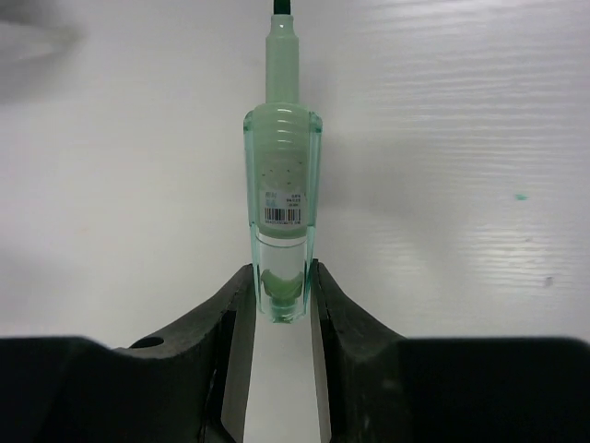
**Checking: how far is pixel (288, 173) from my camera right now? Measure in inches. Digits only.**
5.0

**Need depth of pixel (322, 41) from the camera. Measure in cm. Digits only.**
16.7

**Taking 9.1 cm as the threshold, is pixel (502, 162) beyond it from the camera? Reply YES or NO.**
YES.

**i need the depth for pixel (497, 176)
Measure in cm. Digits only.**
16.8

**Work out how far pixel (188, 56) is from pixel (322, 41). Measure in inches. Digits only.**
2.7

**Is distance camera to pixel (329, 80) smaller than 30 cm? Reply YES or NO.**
YES.

